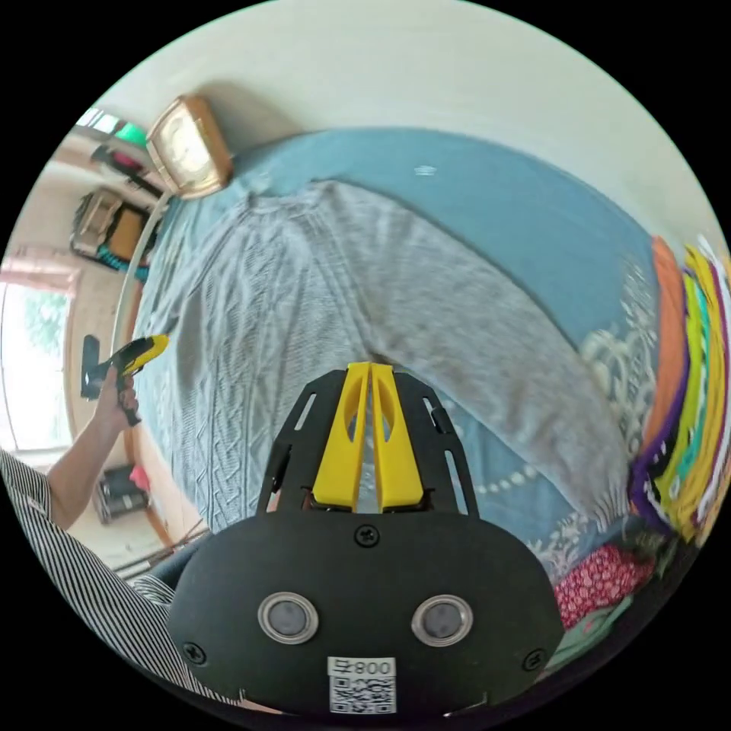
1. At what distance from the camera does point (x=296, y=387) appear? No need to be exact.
Approximately 36 centimeters.
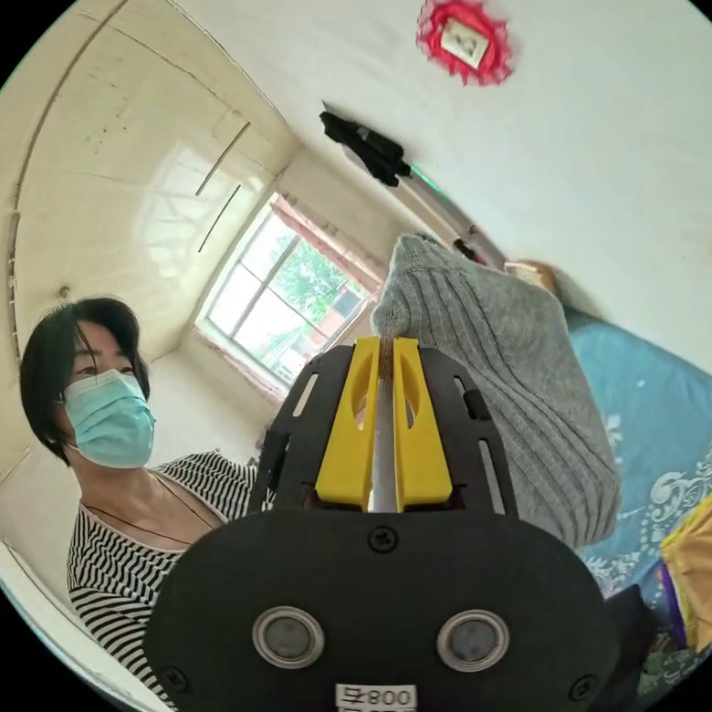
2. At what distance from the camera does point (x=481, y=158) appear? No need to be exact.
Approximately 75 centimeters.
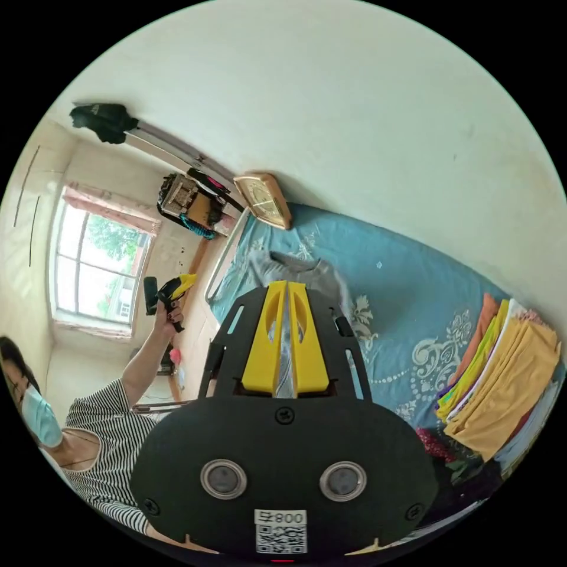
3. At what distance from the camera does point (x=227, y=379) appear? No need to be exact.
Approximately 6 centimeters.
